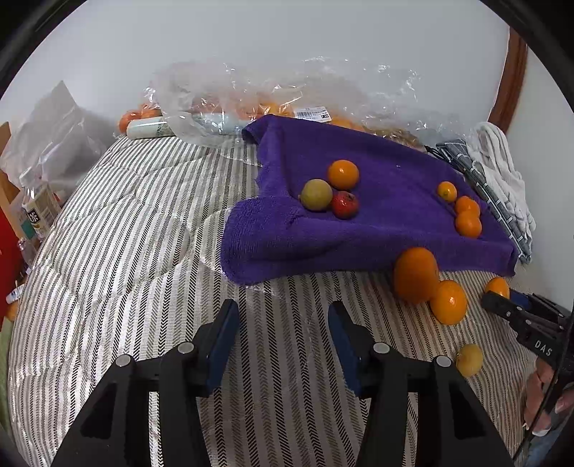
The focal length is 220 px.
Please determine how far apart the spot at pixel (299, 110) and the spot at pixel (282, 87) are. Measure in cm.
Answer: approximately 4.9 cm
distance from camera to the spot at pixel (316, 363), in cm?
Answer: approximately 10.9 cm
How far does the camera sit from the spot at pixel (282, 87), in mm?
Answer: approximately 281 mm
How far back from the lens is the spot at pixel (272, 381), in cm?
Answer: approximately 10.0 cm
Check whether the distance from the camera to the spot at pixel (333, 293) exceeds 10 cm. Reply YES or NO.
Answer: YES
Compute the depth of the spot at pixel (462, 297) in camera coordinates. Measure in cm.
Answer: approximately 12.3 cm
